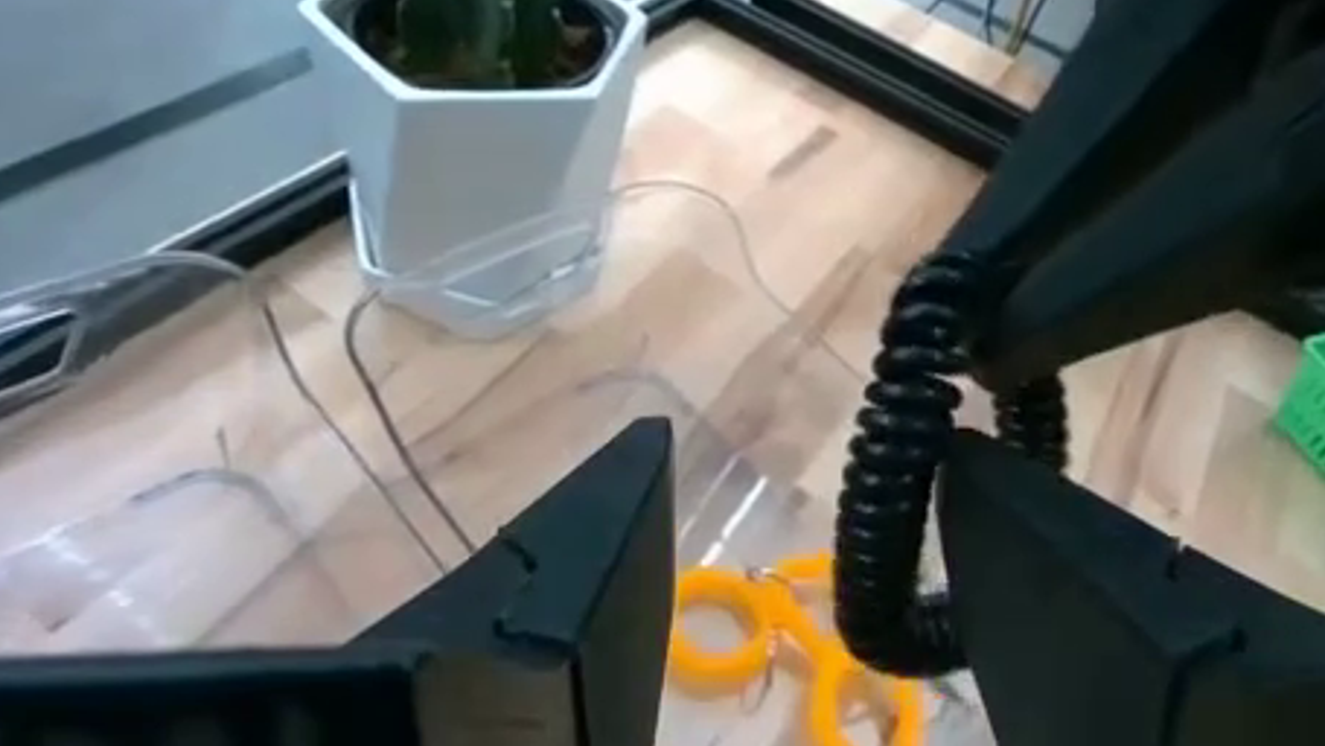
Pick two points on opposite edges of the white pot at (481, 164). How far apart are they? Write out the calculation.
Physical size ≈ 12.2 cm
Edges: (334, 120), (612, 169)
Apparent size = sqrt((612 - 334)^2 + (169 - 120)^2) = 282 px
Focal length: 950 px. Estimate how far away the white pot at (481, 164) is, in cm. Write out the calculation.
Distance from the camera = focal length * physical size / apparent size = 950 * 12.2 / 282 = 41.1 cm
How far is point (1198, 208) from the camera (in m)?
0.105
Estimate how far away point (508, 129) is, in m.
0.376
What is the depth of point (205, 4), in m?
2.057
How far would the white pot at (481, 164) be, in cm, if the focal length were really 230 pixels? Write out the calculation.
Distance from the camera = focal length * physical size / apparent size = 230 * 12.2 / 282 = 10.0 cm
